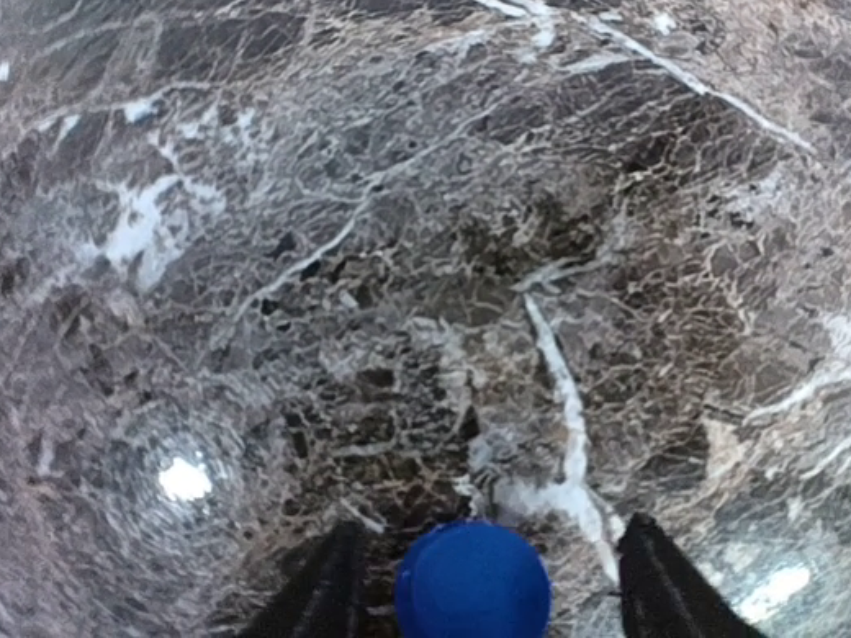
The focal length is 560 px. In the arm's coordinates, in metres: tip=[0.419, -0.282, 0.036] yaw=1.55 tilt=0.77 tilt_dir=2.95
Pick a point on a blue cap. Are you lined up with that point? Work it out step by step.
Blue cap: at (472, 579)
Where the gripper would land, going straight down: (491, 540)
Error right in the picture ≈ -0.004 m
Error up in the picture ≈ -0.008 m
Picture right, in the arm's axes = (cos(yaw), sin(yaw)) = (cos(1.55), sin(1.55)) = (0.021, 1.000)
Picture up, in the arm's axes = (-sin(yaw), cos(yaw)) = (-1.000, 0.021)
Move = error right × picture right + error up × picture up = -0.004 × (0.021, 1.000) + (-0.008) × (-1.000, 0.021) = (0.008, -0.004) m
Goal = tip + move = (0.419, -0.282) + (0.008, -0.004) = (0.427, -0.286) m
Distance to move = √(0.008² + (-0.004)²) = 0.009 m
Lined up (within 0.02 m)? 0.009 < 0.02, so yes
